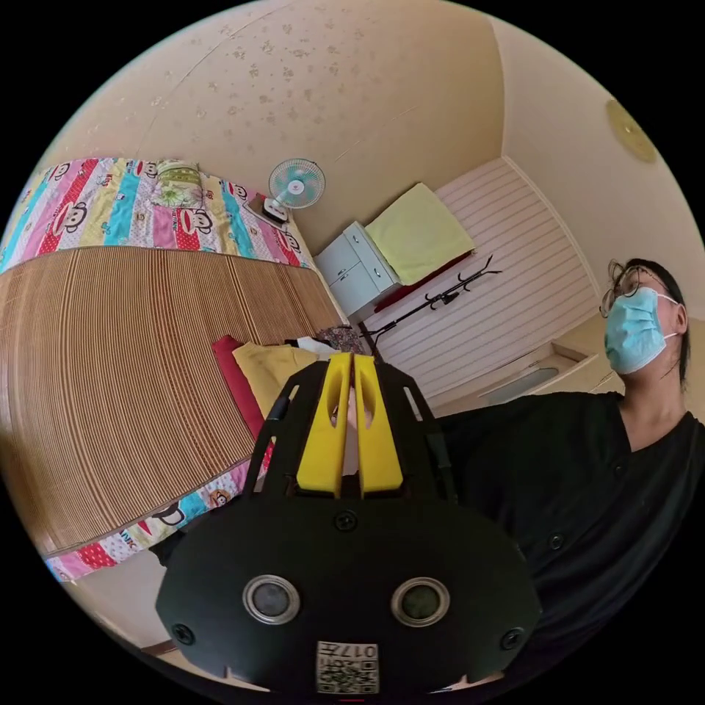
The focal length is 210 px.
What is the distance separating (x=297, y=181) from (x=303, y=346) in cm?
155.2

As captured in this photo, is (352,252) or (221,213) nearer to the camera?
(221,213)

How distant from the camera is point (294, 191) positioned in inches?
56.40

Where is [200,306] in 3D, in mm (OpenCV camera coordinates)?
(-686, -238, 736)

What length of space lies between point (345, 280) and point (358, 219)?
40.67 inches

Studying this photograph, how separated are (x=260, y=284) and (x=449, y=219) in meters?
2.815

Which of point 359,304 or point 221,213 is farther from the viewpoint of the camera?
point 359,304

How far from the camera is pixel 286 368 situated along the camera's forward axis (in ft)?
2.752

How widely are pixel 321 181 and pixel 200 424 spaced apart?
2.009 m

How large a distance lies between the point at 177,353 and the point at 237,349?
238 millimetres

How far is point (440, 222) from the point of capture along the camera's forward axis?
2.463 meters

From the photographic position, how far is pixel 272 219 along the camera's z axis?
1603 millimetres

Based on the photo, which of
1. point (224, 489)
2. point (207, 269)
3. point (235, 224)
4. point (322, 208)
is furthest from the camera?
point (322, 208)

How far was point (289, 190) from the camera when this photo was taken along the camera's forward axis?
1413mm

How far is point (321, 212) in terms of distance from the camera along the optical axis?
91.13 inches

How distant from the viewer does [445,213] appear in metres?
2.401

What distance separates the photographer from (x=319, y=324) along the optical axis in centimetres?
137.2

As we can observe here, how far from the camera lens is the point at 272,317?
3.502 ft

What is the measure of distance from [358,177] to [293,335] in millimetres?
2395

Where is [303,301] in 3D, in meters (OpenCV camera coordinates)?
(-0.366, -0.408, 1.358)

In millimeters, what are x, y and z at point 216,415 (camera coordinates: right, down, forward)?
(-487, 188, 604)

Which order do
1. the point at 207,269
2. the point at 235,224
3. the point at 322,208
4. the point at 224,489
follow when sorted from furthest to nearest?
the point at 322,208 → the point at 235,224 → the point at 207,269 → the point at 224,489

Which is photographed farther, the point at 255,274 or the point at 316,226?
the point at 316,226
